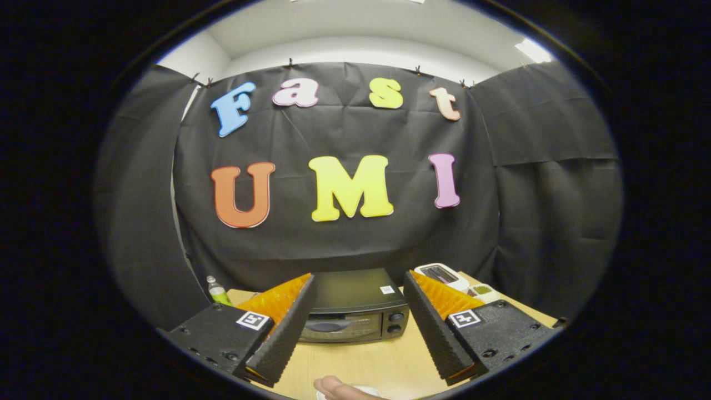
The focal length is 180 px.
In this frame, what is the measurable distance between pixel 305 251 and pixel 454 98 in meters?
1.372

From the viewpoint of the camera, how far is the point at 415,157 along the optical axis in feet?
2.751

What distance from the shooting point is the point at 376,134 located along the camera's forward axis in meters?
0.807

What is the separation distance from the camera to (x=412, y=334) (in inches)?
13.02

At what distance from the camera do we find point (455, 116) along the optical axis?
877 mm

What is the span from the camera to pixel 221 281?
2.153 feet

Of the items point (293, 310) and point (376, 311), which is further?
point (376, 311)

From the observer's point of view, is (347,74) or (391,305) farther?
(347,74)

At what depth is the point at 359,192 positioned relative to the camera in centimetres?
79.4

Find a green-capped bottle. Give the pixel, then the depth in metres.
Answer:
(217, 290), 0.401 metres

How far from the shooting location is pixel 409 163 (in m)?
0.834

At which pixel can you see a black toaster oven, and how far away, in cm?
(355, 308), 35.3 cm

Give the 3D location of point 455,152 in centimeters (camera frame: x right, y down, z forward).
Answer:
(53.0, -34.8, 86.7)

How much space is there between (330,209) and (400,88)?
0.889 meters

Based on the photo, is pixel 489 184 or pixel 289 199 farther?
pixel 489 184

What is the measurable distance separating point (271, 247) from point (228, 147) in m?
0.597

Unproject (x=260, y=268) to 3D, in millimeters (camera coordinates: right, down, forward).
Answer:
(-452, 319, 704)

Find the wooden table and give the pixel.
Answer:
(366, 360)

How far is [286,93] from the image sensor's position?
2.340 feet

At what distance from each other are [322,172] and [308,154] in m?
0.119
